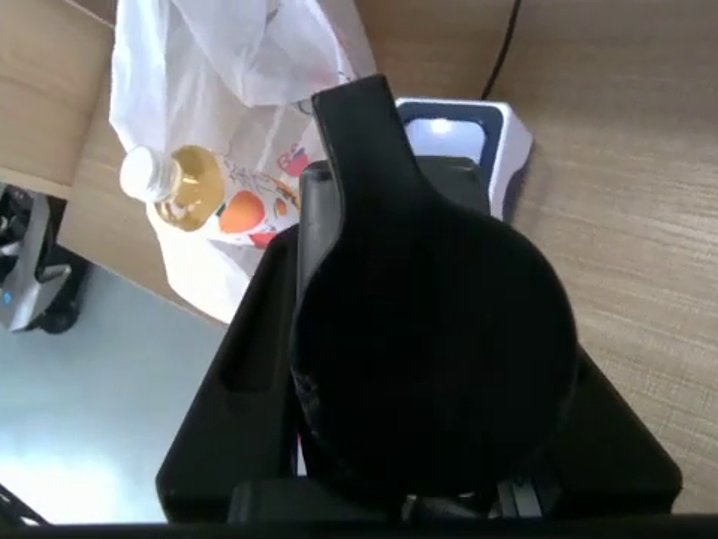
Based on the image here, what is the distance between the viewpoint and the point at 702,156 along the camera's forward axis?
0.322 meters

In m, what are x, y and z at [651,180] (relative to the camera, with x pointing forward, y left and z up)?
(0.334, -0.194, 0.059)

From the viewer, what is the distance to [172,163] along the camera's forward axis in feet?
1.183

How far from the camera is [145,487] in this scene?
1472mm

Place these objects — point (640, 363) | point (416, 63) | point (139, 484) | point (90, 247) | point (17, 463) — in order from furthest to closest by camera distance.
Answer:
point (17, 463), point (139, 484), point (90, 247), point (416, 63), point (640, 363)

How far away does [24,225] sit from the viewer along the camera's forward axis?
5.724ft

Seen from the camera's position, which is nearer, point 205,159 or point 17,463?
point 205,159

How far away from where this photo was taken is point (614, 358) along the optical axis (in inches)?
12.86

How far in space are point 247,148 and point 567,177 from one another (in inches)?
12.96

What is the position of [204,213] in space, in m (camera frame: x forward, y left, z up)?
(0.375, 0.120, 0.044)

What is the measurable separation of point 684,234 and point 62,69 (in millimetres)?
760

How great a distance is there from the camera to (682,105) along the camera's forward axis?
0.333 metres

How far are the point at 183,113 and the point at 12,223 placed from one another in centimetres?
171.0

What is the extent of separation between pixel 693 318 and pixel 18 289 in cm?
193.4

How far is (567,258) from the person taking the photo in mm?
351

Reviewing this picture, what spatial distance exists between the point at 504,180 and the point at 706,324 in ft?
0.494

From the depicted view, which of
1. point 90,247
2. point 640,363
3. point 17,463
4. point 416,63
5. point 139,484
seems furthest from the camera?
point 17,463

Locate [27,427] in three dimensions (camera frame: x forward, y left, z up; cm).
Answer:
(183.4, 128.6, -61.4)

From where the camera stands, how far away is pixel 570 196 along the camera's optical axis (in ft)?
1.174

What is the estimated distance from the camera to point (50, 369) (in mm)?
1837

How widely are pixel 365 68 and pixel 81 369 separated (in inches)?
68.23

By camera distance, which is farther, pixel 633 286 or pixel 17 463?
pixel 17 463
